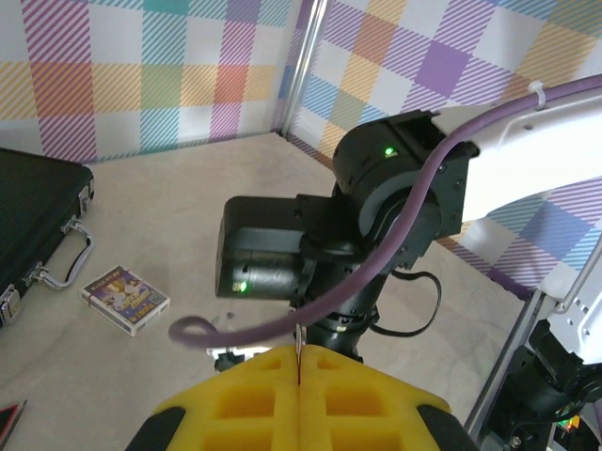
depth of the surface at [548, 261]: 28.5 in
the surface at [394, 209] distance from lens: 8.1 in
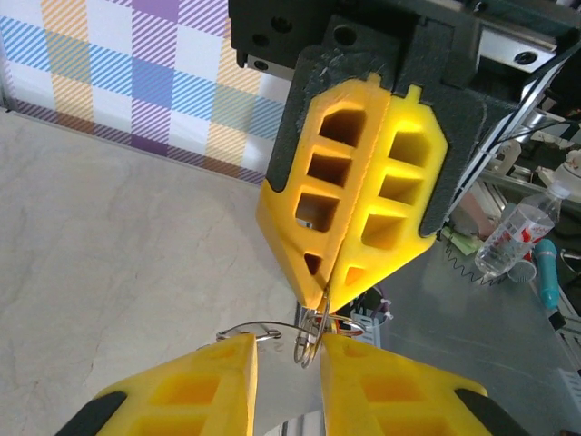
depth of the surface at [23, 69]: 29.7 in
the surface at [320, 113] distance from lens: 3.5 in
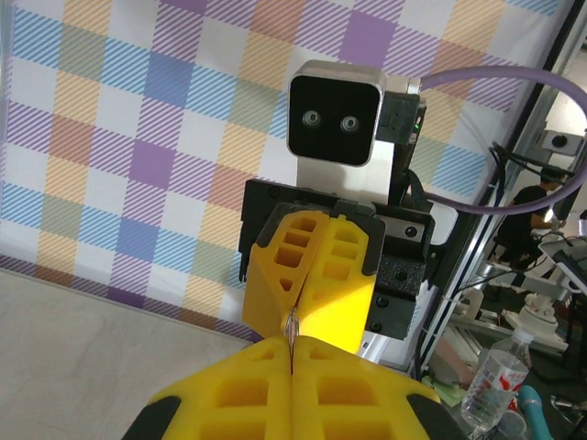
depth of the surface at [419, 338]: 32.1 in
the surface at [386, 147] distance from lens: 7.0 in
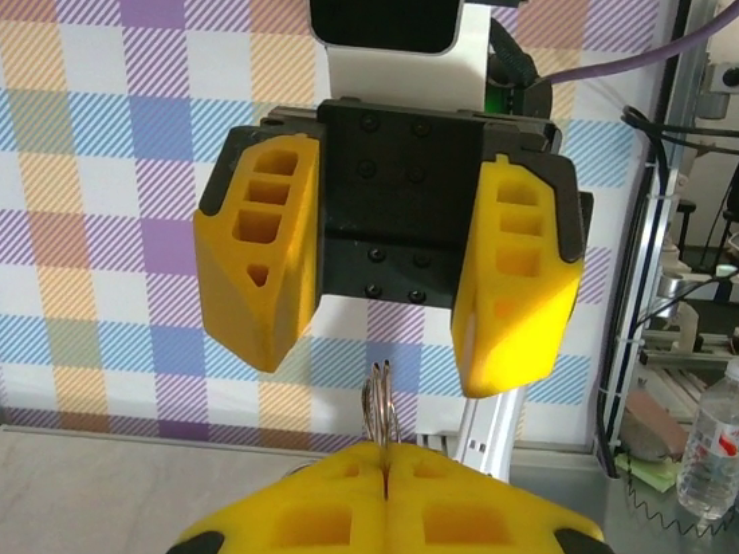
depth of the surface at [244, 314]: 4.4 in
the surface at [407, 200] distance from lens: 6.8 in
